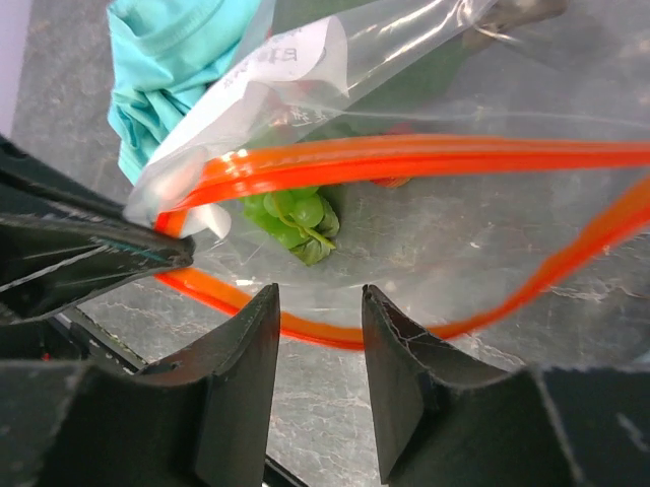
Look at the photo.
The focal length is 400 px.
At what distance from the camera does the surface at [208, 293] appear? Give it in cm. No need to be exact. 19 centimeters
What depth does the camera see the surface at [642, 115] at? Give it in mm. 178 millimeters
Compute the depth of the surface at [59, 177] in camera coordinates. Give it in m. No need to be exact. 0.16 meters
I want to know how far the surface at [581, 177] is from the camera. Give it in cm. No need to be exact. 19 centimeters
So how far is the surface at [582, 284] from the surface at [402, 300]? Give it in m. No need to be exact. 0.09 meters
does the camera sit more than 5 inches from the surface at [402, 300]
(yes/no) Yes
